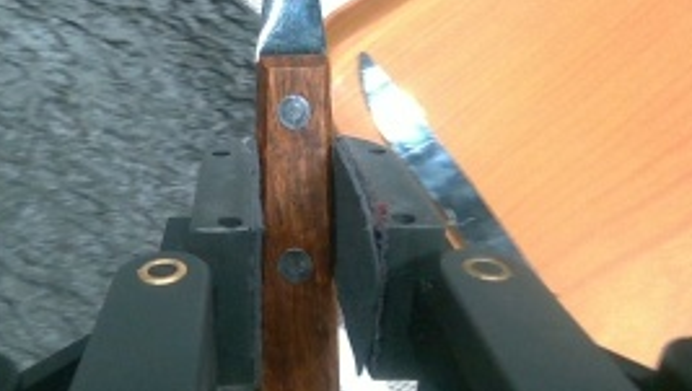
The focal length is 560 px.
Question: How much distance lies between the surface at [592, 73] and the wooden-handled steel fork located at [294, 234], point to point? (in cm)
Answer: It comes to 17.9 cm.

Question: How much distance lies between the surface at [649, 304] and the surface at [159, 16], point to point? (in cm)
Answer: It comes to 20.5 cm.

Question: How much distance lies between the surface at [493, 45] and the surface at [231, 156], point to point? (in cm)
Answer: It comes to 15.5 cm.

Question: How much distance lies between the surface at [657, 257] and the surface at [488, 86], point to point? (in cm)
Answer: It comes to 8.7 cm.

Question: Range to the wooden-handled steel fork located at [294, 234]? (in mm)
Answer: 105 mm from the camera.

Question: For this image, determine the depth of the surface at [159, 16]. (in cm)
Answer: 20.4 cm.

